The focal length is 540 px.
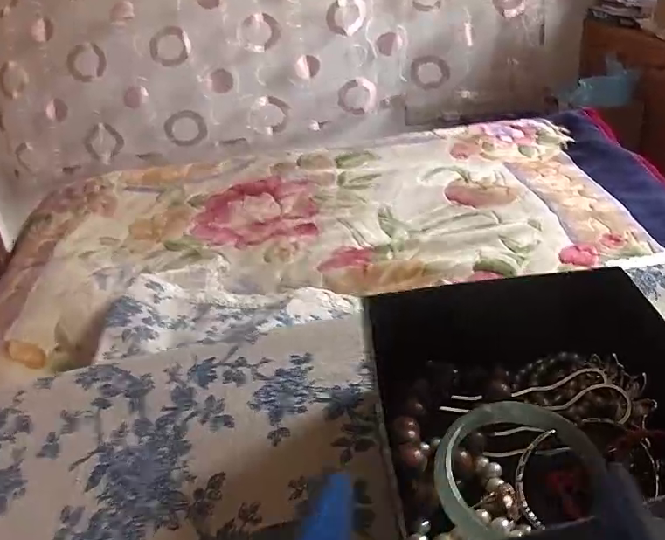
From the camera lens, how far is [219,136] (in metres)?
2.00

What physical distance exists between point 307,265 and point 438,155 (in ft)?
1.66

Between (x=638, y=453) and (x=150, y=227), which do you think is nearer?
(x=638, y=453)

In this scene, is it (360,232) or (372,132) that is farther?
(372,132)

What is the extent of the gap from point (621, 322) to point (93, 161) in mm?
2100

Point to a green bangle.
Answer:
(449, 481)

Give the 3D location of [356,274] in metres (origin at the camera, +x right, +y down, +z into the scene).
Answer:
(0.037, 0.008, 0.845)

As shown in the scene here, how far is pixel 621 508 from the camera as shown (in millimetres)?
87

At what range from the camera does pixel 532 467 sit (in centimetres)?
20.3

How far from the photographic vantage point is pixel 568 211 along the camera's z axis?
38.13 inches

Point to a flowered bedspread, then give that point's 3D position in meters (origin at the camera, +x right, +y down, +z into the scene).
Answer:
[319,218], at (-0.027, -0.099, 1.053)

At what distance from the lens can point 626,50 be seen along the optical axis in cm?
167.4

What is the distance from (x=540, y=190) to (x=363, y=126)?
44.48 inches

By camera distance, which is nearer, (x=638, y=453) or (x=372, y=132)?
(x=638, y=453)

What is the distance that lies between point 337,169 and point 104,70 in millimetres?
1174

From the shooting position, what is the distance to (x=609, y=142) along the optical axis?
119.4 centimetres

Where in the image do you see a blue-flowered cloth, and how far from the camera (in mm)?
[125, 446], 261 mm

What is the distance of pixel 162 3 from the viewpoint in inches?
67.04

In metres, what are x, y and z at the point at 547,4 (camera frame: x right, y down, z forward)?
(0.775, -1.090, 1.838)

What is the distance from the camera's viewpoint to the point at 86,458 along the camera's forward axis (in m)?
0.26
